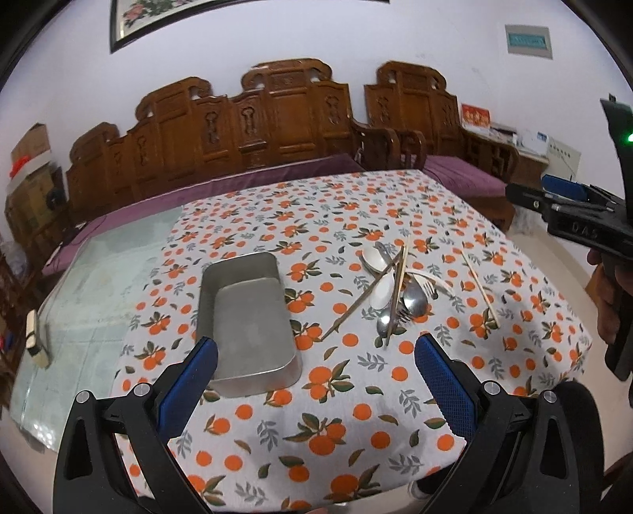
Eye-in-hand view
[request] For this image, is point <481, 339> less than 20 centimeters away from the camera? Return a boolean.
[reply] False
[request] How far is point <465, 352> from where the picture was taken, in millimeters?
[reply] 275 millimeters
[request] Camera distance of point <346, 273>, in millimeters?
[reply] 414 millimeters
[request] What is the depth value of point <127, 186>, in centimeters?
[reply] 116.7 centimeters
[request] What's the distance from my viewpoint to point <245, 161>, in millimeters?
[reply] 1256 millimeters
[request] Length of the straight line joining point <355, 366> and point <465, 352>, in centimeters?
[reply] 15.7 centimeters
